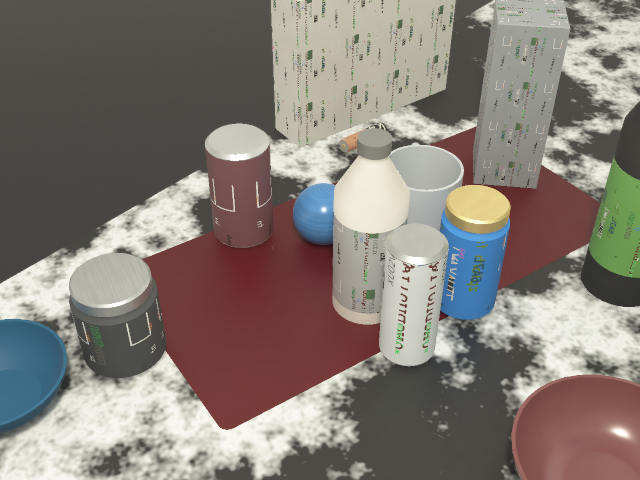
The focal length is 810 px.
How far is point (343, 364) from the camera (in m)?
0.758
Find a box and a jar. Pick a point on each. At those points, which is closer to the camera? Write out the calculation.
Box: at (519, 91), depth: about 89.0 cm
Jar: at (473, 249), depth: about 73.7 cm
Comparison: 73.7 < 89.0
Closer to the camera: jar
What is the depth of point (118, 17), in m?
3.219
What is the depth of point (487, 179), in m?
0.969
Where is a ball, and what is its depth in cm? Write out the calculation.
Pixel: (315, 213)
Opposite edges: (312, 242), (315, 184)
Size in pixels = sqrt((315 - 312)^2 + (242 - 184)^2) = 58 px
True size: about 6.1 cm
Distance from the camera = focal length * true size / size in pixels = 810 * 6.1 / 58 = 85.2 cm
